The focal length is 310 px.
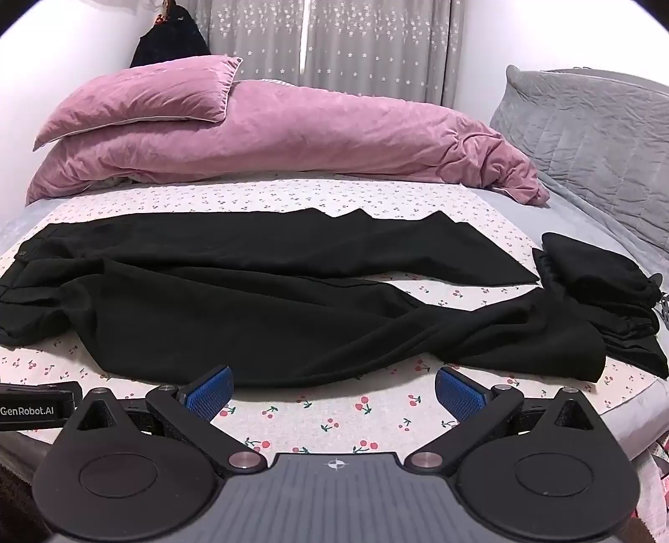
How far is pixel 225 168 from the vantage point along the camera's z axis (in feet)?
2.262

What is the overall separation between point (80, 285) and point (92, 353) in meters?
0.119

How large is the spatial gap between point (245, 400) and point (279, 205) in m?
0.444

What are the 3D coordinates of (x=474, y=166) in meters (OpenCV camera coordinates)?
(0.410, -0.384, 0.818)

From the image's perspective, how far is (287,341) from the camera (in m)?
0.265

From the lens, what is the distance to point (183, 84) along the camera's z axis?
23.57 inches

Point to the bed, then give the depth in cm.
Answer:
(77, 211), 55.2 cm

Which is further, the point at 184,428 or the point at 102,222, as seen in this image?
the point at 102,222

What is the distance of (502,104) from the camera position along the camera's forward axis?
4.386ft

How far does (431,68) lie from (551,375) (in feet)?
8.513

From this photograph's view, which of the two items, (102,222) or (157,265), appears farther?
(102,222)

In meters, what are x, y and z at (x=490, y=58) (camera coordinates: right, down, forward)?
(1.055, -1.641, 1.495)

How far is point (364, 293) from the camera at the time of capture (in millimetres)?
325

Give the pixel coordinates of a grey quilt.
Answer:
(594, 138)

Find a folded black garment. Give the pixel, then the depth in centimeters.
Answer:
(601,283), 35.5 centimeters

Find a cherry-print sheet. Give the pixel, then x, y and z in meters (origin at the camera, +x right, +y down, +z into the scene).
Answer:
[334,411], at (-0.002, 0.084, 0.215)

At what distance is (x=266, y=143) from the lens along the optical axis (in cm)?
67.9

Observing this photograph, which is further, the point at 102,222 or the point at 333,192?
the point at 333,192

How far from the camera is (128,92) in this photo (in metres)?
0.552

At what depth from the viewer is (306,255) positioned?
0.361 m

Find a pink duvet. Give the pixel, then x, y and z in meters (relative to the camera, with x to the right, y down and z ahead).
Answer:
[334,138], at (-0.008, -0.391, 0.714)

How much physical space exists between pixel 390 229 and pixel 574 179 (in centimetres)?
102.7

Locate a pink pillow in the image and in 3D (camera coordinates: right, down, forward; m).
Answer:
(142, 96), at (-0.508, -0.514, 0.565)
